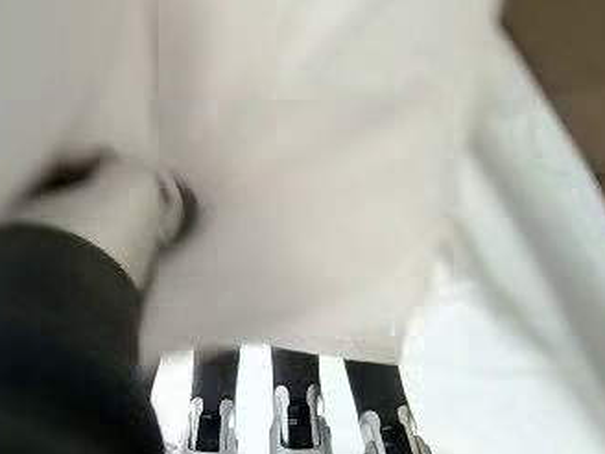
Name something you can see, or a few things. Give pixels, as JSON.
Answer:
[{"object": "cloth", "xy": [294, 139]}]

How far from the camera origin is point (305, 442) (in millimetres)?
111

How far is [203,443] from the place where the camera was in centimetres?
10.6

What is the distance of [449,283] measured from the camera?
1.192ft

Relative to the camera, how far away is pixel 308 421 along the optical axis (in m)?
0.116
